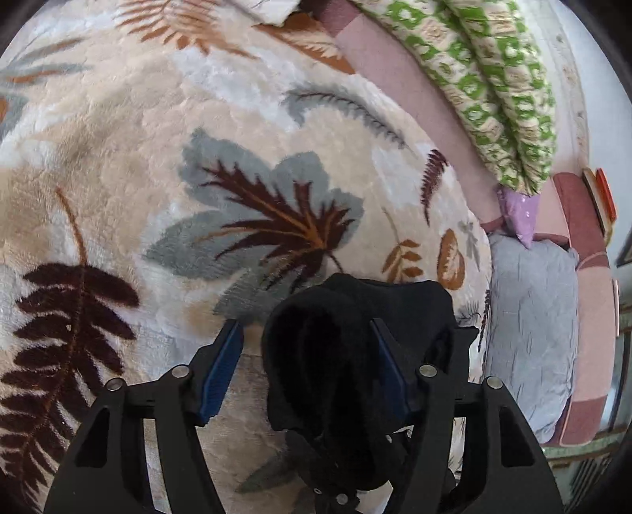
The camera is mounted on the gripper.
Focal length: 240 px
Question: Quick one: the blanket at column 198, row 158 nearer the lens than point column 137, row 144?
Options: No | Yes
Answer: No

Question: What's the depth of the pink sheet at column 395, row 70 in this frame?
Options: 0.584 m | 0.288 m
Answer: 0.288 m

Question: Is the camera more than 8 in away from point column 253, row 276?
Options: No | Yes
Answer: No

